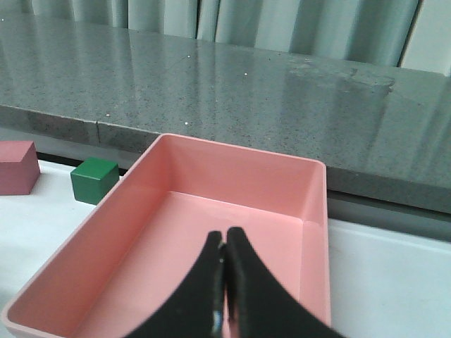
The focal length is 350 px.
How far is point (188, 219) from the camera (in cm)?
50.0
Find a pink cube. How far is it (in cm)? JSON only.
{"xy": [19, 167], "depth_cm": 49.8}
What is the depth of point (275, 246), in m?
0.47
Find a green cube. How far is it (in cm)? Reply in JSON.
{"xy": [93, 179], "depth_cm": 49.3}
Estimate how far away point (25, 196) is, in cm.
52.1
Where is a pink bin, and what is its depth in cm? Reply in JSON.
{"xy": [190, 186], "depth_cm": 54.2}
